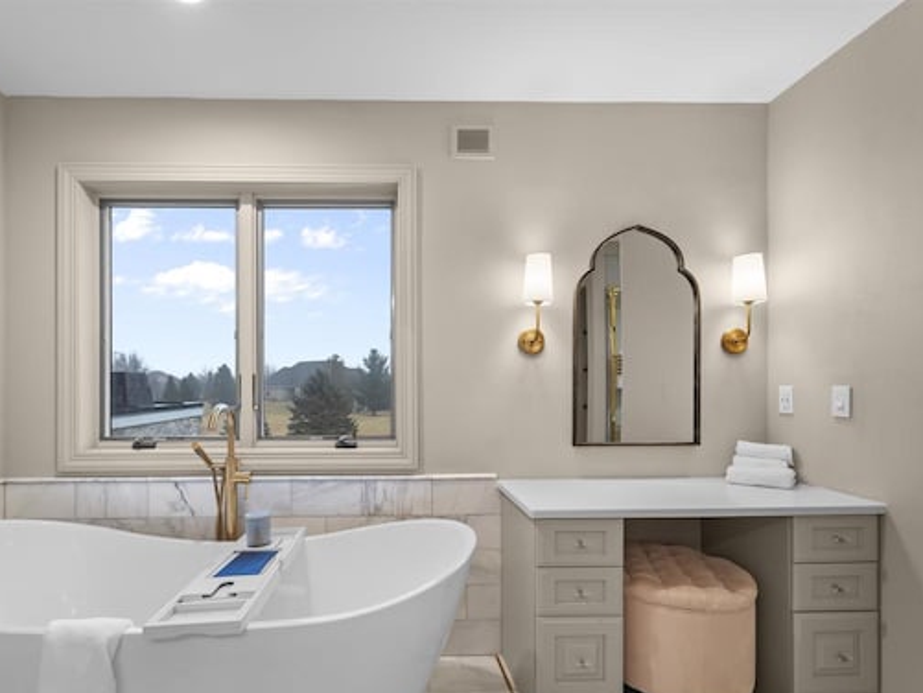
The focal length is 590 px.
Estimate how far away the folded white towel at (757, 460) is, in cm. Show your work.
Edges: (731, 459), (789, 465)
Physical size ~ 23.1 cm
Size in the image = sqrt((789 - 731)**2 + (465 - 459)**2) = 58 px
Distance = focal length * physical size / size in the image = 590 * 23.1 / 58 = 235.0 cm
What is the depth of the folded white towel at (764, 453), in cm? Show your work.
Edges: (735, 446), (794, 457)
Physical size ~ 23.9 cm
Size in the image = sqrt((794 - 735)**2 + (457 - 446)**2) = 60 px
Distance = focal length * physical size / size in the image = 590 * 23.9 / 60 = 235.0 cm
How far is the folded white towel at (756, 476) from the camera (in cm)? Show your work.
Edges: (725, 475), (796, 478)
Physical size ~ 27.5 cm
Size in the image = sqrt((796 - 725)**2 + (478 - 475)**2) = 71 px
Distance = focal length * physical size / size in the image = 590 * 27.5 / 71 = 228.5 cm
